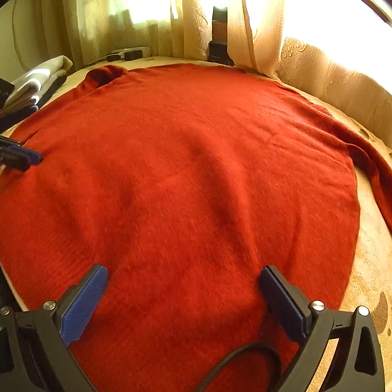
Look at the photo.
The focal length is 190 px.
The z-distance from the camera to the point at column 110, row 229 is 12 cm.
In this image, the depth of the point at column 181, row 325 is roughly 9 cm.
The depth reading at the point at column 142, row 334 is 8 cm.
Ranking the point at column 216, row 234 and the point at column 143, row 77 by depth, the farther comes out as the point at column 143, row 77.
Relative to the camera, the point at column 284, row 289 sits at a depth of 8 cm.
